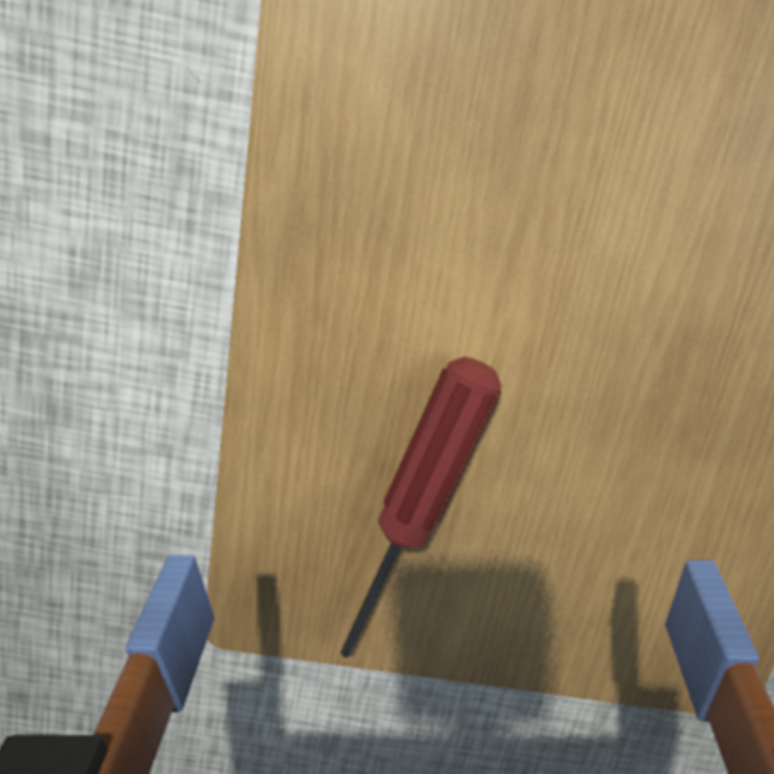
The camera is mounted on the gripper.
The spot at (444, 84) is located 12.8 centimeters from the end effector's fingertips.
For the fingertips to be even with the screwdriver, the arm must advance 4.4 centimeters.
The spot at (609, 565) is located 9.5 centimeters from the end effector's fingertips.
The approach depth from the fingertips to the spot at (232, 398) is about 6.3 centimeters.
